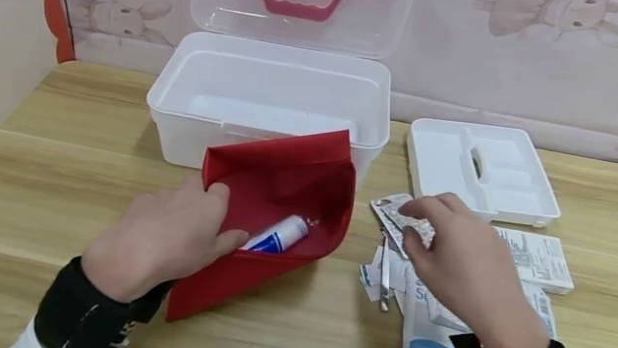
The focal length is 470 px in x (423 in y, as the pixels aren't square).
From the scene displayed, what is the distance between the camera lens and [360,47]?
637 mm

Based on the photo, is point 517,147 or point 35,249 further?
point 517,147

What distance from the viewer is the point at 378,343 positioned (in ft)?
1.575

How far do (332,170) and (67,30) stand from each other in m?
0.481

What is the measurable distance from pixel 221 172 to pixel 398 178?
0.867 ft

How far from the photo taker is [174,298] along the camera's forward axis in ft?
1.475

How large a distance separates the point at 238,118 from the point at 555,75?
44.1cm

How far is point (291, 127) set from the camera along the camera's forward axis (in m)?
0.681

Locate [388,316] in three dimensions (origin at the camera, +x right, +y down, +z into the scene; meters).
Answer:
(0.081, 0.159, 0.502)

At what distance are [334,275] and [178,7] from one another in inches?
17.82

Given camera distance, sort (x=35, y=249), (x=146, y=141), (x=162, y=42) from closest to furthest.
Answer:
(x=35, y=249) → (x=146, y=141) → (x=162, y=42)

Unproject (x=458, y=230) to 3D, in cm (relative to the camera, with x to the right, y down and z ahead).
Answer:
(11.5, 4.7, 37.3)

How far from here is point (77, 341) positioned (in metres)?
0.295

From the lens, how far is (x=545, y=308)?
1.731 ft

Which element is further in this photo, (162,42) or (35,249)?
(162,42)

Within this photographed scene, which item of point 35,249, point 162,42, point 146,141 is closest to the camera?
point 35,249

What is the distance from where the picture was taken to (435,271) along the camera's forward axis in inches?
14.98

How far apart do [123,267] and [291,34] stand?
43.9cm

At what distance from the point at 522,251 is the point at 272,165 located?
1.030 ft

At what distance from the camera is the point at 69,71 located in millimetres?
683

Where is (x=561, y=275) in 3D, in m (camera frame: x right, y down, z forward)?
(0.277, 0.122, 0.546)

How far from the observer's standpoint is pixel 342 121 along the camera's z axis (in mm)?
689
